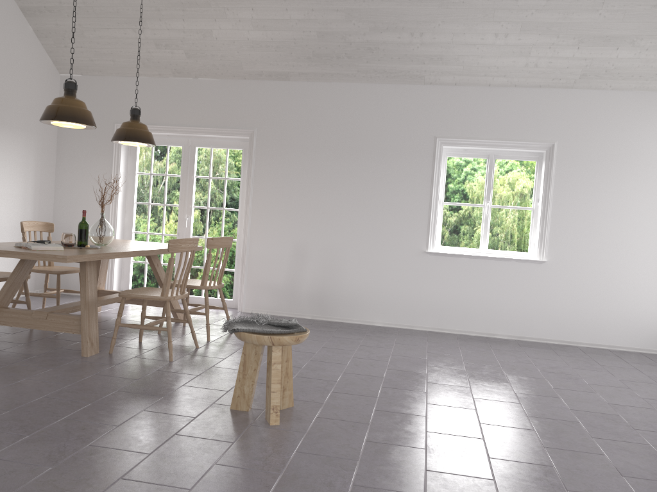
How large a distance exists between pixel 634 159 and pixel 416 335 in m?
2.83

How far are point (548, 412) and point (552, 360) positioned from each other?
5.48ft

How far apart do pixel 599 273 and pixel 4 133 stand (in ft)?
21.0

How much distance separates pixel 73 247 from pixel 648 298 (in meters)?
5.42

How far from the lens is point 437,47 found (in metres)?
5.67

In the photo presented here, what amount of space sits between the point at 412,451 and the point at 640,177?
4382 mm

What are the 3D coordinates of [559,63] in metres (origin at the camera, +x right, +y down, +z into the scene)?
(2.27, -1.80, 5.61)

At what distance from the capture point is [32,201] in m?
6.53

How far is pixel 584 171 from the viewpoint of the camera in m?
5.84

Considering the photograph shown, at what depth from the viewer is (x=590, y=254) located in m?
5.85

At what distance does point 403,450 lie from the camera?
9.19ft

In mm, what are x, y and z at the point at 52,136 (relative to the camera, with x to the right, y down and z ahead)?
(-3288, -1313, 6788)

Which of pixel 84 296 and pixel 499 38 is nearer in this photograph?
pixel 84 296

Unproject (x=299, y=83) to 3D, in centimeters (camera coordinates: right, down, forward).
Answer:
(-32, -181, 633)

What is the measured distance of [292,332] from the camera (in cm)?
314

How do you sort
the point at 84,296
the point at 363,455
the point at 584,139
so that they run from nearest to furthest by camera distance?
the point at 363,455
the point at 84,296
the point at 584,139

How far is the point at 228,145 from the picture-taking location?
6.70 metres

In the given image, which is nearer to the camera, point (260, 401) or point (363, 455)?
point (363, 455)

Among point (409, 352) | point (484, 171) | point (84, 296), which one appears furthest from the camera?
point (484, 171)

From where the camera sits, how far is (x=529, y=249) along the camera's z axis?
614cm

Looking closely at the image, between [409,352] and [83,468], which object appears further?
[409,352]

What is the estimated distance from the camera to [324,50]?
19.4ft

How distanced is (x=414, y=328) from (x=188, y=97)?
3.67 meters
